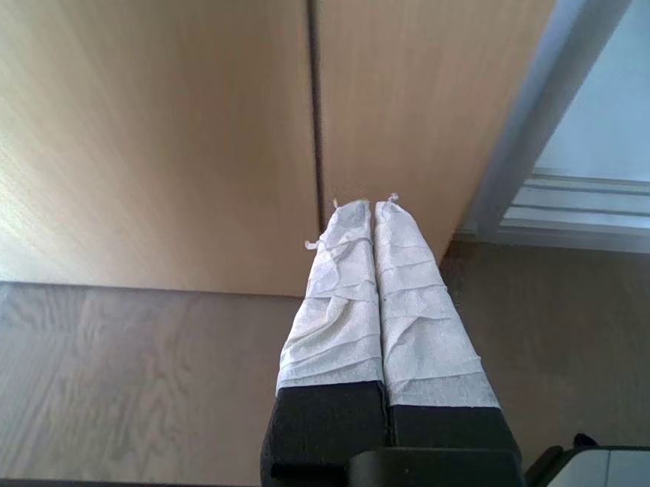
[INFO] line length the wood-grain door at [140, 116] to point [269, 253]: 28 cm.
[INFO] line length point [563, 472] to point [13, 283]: 86 cm.
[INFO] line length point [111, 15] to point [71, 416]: 62 cm.
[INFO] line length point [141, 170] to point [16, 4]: 19 cm.
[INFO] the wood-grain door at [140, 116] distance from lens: 42 cm.
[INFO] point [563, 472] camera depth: 45 cm.
